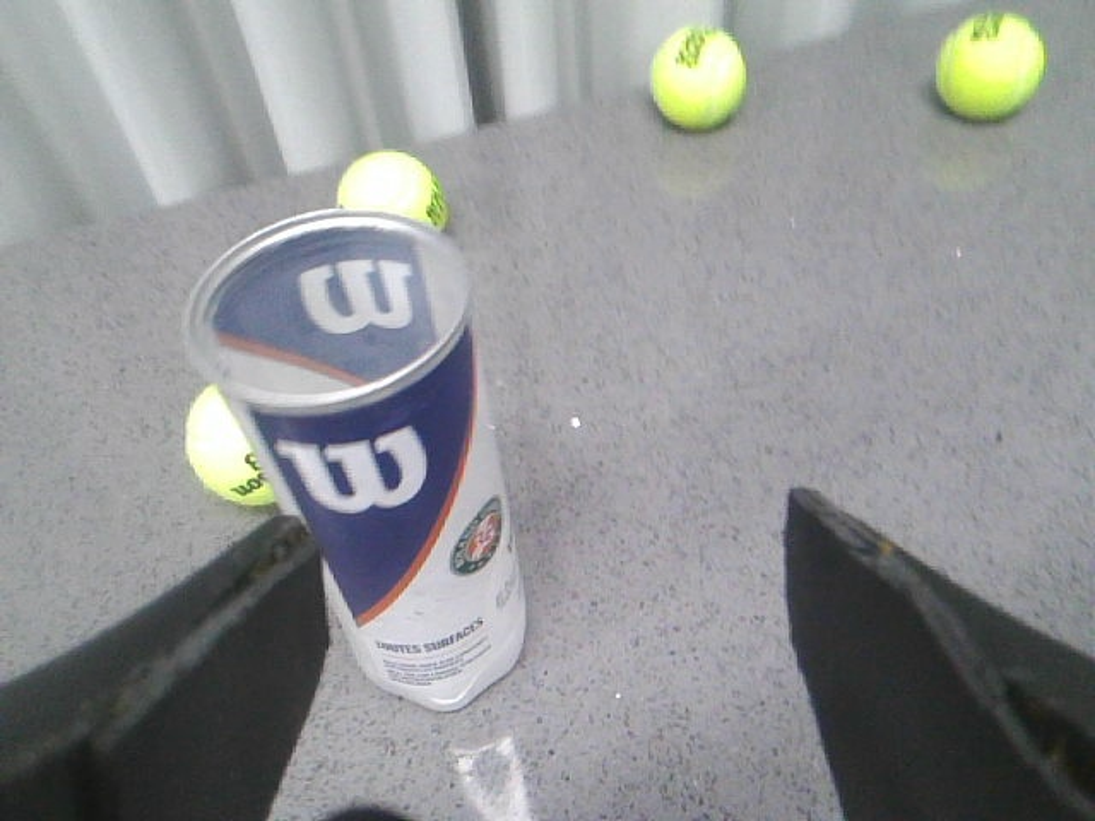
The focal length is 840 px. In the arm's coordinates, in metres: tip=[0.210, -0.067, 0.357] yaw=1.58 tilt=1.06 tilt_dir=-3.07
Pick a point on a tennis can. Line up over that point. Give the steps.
Tennis can: pixel (397, 495)
Where the gripper would land: below the image
Error right in the image ≈ -0.045 m
Error up in the image ≈ 0.072 m
Image right, in the arm's axes = (cos(yaw), sin(yaw)) = (cos(1.58), sin(1.58)) = (-0.009, 1.000)
Image up, in the arm's axes = (-sin(yaw), cos(yaw)) = (-1.000, -0.009)
Move = error right × image right + error up × image up = -0.045 × (-0.009, 1.000) + 0.072 × (-1.000, -0.009) = (-0.072, -0.046) m
Target = tip + move = (0.210, -0.067) + (-0.072, -0.046) = (0.138, -0.113) m
Distance to move = √((-0.072)² + (-0.046)²) = 0.085 m
Lined up to begin with (within 0.02 m)? 0.085 ≥ 0.02, so no
